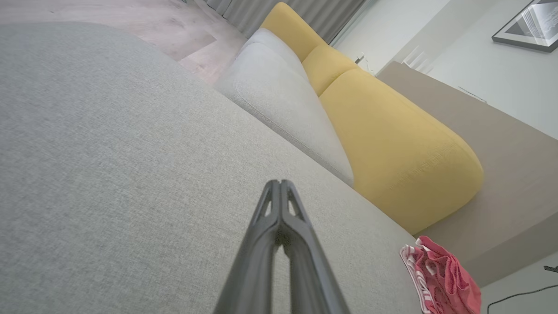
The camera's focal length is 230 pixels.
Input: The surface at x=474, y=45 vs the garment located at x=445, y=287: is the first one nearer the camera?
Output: Nope.
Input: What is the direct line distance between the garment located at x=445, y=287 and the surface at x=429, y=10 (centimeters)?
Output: 217.0
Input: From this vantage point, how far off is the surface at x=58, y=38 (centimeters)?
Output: 26.9
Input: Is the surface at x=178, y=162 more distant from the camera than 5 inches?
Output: Yep.
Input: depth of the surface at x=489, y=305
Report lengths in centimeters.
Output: 79.0
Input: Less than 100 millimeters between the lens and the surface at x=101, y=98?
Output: Nope.
